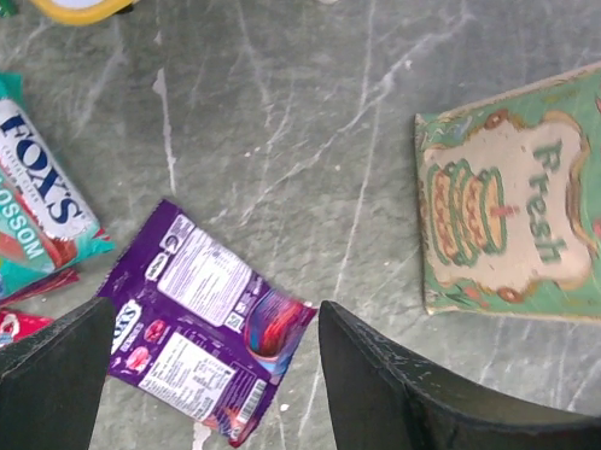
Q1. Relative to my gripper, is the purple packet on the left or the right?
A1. left

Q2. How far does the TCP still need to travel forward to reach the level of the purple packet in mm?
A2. 105

